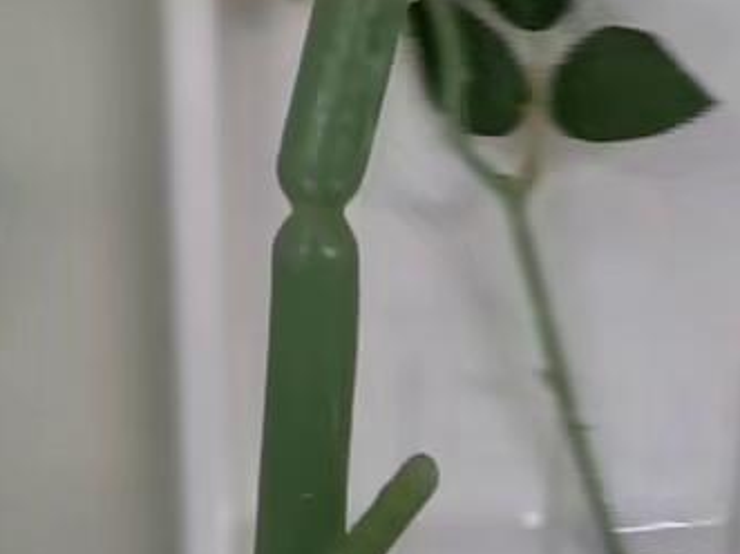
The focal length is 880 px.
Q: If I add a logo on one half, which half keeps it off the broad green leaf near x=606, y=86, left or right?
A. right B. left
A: B. left
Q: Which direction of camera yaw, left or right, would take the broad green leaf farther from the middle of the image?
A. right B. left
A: B. left
